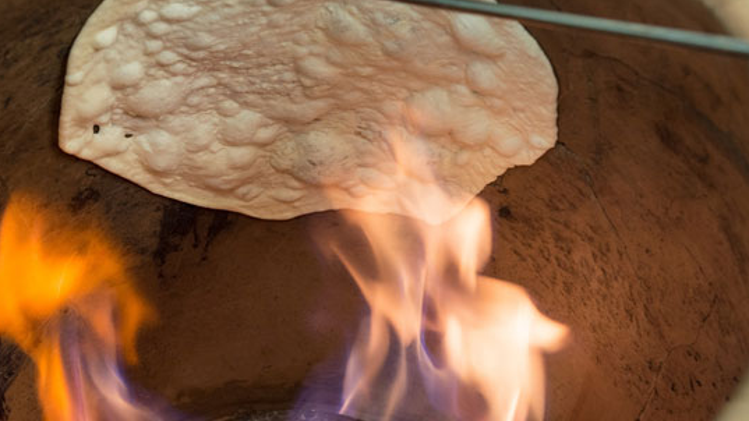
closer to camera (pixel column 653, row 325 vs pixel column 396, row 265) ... pixel column 653, row 325
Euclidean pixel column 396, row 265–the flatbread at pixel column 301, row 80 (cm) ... 16.7
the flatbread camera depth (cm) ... 74.2
